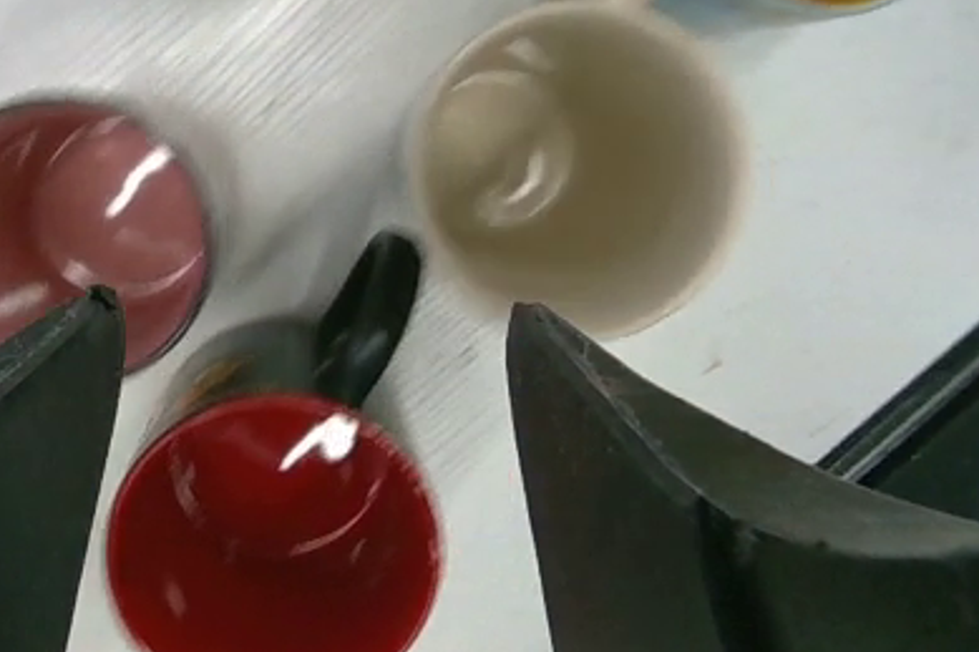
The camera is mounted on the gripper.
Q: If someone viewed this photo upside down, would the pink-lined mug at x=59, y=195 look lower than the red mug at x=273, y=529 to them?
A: Yes
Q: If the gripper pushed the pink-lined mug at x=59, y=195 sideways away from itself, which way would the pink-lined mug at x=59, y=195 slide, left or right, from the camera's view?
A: Left
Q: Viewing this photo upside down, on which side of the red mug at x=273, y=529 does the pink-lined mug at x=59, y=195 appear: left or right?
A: Right
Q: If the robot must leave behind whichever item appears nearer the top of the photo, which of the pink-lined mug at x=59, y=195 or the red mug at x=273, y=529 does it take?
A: The red mug
